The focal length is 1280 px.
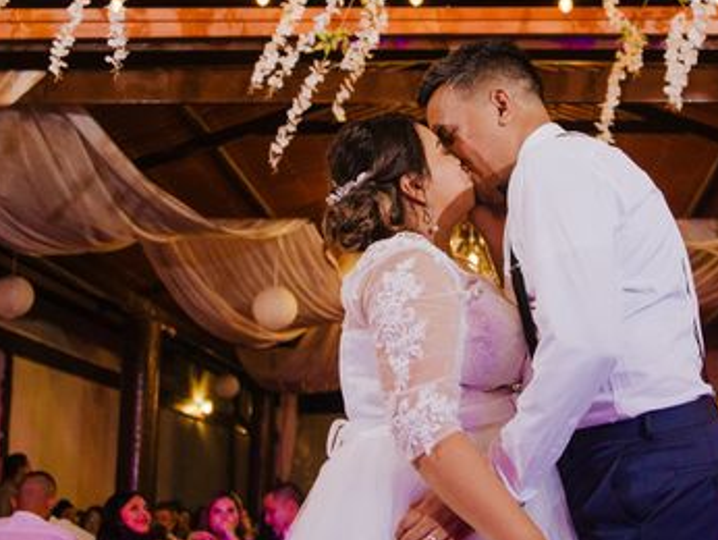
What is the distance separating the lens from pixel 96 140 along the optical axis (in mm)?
7125

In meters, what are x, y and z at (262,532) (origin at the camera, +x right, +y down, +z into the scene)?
(-0.68, 1.87, 9.37)

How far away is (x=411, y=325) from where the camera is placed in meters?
2.10

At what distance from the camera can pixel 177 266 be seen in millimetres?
8436

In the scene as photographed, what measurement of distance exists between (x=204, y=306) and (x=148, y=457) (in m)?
3.90

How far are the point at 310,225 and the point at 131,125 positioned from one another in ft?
4.50

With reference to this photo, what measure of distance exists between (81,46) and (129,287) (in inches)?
203

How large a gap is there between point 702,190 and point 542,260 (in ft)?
26.7

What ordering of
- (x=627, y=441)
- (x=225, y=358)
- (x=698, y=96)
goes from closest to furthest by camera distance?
(x=627, y=441) → (x=698, y=96) → (x=225, y=358)

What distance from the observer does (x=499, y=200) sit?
257 centimetres

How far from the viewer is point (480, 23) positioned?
710 centimetres

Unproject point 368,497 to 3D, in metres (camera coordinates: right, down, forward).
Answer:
(0.02, 0.39, 2.23)

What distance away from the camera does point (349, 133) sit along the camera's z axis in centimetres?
246

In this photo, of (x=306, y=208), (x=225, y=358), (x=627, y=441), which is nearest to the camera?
(x=627, y=441)

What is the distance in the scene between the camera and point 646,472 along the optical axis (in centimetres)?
201

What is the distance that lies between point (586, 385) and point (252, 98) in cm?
551

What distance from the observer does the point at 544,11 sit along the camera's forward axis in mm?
7005

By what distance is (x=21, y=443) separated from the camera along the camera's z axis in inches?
510

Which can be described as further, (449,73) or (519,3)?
(519,3)

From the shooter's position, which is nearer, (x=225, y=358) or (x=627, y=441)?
(x=627, y=441)

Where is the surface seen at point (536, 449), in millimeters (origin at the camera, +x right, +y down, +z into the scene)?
(267, 269, 1925)

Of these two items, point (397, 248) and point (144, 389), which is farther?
point (144, 389)

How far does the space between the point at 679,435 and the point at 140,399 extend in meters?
10.6
